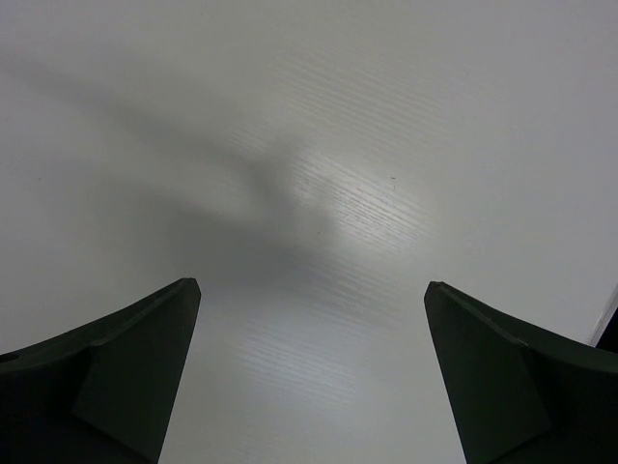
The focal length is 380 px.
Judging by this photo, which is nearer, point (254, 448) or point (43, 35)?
point (43, 35)

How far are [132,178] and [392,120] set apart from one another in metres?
0.17

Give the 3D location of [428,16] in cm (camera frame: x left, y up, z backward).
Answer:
(-7.3, 14.3, -24.5)

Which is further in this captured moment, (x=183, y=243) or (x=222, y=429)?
(x=222, y=429)

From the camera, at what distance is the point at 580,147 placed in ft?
0.89

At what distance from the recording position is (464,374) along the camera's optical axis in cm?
11.1

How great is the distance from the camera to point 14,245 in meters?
0.24

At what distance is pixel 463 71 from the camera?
253 mm

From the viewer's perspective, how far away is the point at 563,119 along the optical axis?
0.27 m

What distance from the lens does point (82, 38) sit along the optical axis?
22.6 cm

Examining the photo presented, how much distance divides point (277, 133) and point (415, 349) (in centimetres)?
18.5

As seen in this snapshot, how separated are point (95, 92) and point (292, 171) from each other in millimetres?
130

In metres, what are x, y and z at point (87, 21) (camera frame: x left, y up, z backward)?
(0.137, 0.129, -0.225)

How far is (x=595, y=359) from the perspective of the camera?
0.07 m

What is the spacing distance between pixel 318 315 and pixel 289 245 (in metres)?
0.06

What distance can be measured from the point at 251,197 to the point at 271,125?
0.160 feet

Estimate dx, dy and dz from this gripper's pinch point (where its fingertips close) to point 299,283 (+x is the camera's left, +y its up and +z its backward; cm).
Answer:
(0.9, -1.1, -11.7)

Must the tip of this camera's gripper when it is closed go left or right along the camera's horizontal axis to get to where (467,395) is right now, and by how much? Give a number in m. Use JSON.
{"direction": "right", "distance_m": 0.047}

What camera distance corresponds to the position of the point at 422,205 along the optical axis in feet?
0.87

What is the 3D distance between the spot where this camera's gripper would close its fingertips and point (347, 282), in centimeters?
12.4

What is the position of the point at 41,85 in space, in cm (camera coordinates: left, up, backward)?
(16.7, 9.2, -22.8)

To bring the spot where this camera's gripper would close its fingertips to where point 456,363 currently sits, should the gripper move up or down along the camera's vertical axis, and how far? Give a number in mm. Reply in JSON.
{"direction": "down", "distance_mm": 18}

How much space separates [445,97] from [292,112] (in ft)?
0.34

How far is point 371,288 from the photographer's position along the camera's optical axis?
0.27 meters
